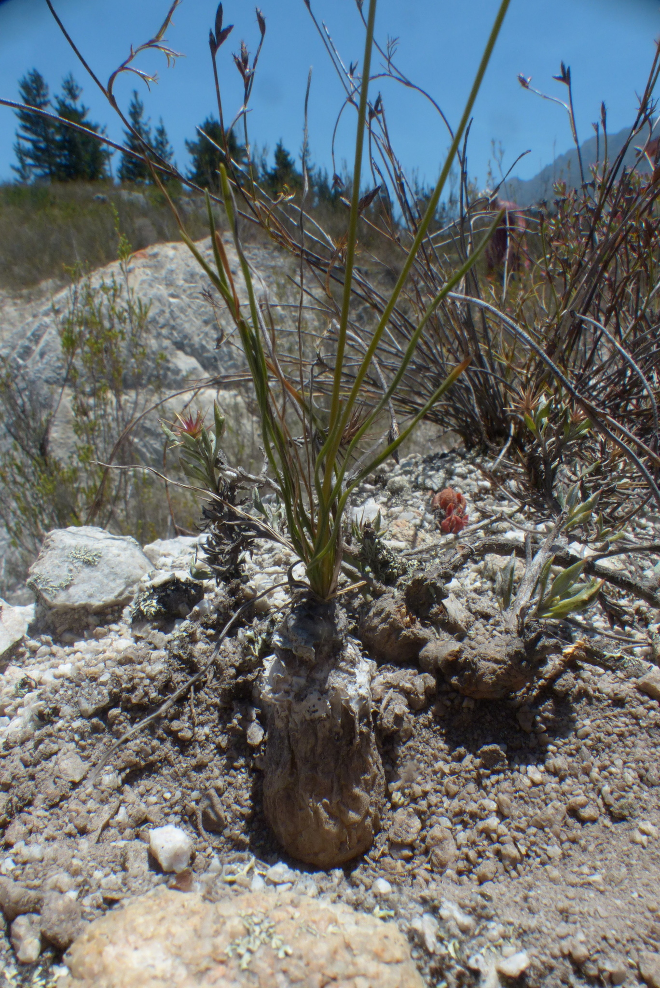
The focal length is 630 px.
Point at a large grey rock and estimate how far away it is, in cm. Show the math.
Pixel: (85, 573)
Opposite edges: (32, 590), (143, 553)
Size in the image = √((143 - 32)² + (590 - 553)²) = 117 px
Physical size ≈ 6.1 cm
Depth = focal length · physical size / size in the image = 630 · 6.1 / 117 = 32.8 cm
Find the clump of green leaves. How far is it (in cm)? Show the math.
Pixel: (562, 579)
Opposite edges: (528, 613), (597, 494)
Size in the image = √((597 - 528)² + (613 - 494)²) = 138 px
Physical size ≈ 5.3 cm
Depth = focal length · physical size / size in the image = 630 · 5.3 / 138 = 24.2 cm
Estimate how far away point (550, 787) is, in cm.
22.1
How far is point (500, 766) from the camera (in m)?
0.229
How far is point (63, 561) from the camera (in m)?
0.334
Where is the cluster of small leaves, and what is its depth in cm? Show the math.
Pixel: (223, 497)
Opposite edges: (190, 412), (239, 576)
Size in the image = √((239 - 190)² + (576 - 412)²) = 171 px
Physical size ≈ 7.1 cm
Depth = focal length · physical size / size in the image = 630 · 7.1 / 171 = 26.2 cm
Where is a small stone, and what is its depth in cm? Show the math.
Pixel: (60, 920)
Opposite edges: (56, 892), (64, 950)
Size in the image = √((64 - 56)² + (950 - 892)²) = 59 px
Physical size ≈ 1.7 cm
Depth = focal length · physical size / size in the image = 630 · 1.7 / 59 = 18.2 cm
